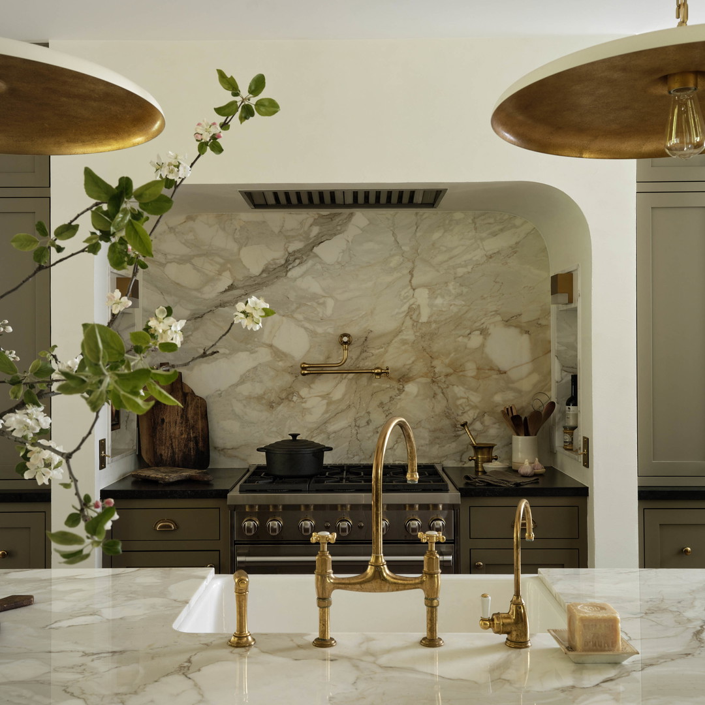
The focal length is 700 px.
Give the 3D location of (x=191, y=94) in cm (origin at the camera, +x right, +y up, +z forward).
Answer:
(-64, 103, 282)

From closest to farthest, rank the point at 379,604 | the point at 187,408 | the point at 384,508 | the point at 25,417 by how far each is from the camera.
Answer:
the point at 25,417 → the point at 379,604 → the point at 384,508 → the point at 187,408

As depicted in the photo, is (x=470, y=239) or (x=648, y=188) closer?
(x=648, y=188)

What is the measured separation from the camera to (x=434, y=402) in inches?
137

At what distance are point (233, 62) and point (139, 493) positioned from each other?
178cm

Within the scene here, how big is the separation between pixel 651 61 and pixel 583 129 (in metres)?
0.28

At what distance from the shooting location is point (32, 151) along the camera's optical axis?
1.10m

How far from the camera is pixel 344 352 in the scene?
3484 millimetres

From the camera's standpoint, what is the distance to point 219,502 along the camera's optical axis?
288 centimetres

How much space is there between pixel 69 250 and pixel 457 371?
1.86 m

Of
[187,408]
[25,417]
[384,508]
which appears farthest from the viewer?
[187,408]

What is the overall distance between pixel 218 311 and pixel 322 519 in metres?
1.22

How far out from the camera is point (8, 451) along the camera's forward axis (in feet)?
9.64

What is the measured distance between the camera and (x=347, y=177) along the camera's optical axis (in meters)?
2.81

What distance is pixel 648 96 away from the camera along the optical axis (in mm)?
1011

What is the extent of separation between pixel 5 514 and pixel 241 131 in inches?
71.3

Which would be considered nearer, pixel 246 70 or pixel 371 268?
pixel 246 70

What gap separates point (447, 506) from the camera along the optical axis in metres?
2.85

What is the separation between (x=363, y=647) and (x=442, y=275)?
2449 mm

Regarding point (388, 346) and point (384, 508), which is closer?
point (384, 508)

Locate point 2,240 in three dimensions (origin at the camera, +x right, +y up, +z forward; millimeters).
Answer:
(-1450, 464, 2918)

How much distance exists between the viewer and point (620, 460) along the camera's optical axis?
9.25 ft

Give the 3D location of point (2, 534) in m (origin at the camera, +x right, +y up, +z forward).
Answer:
(-1.41, -0.74, 2.85)
